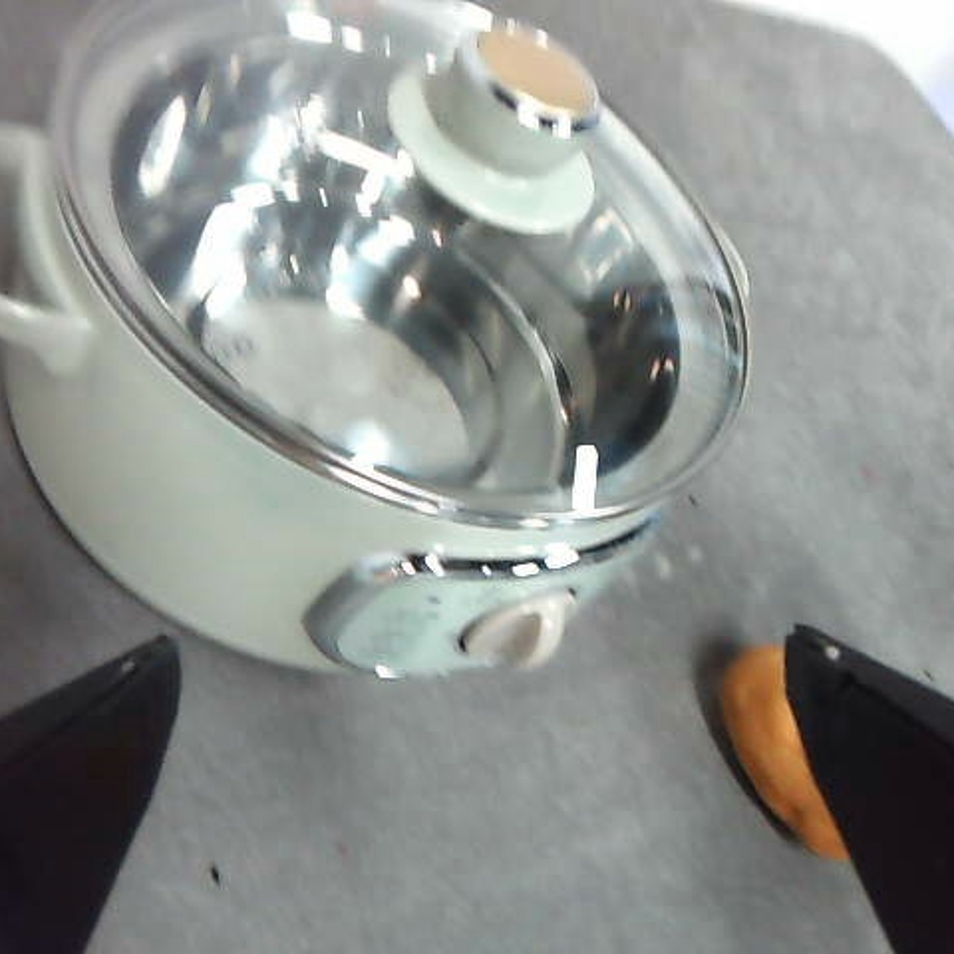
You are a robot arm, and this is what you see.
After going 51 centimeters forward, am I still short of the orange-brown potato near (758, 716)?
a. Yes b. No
b. No
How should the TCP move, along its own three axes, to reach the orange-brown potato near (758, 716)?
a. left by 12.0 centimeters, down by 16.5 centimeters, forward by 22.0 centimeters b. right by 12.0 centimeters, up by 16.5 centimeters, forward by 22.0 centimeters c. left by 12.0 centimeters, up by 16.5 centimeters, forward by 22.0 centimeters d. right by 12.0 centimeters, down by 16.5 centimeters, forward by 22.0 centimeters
d. right by 12.0 centimeters, down by 16.5 centimeters, forward by 22.0 centimeters
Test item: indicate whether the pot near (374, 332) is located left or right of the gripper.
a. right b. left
b. left
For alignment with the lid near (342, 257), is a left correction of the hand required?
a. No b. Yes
b. Yes
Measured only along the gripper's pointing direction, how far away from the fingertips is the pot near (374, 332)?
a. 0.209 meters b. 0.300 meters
b. 0.300 meters
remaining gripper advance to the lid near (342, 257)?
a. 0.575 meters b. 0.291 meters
b. 0.291 meters
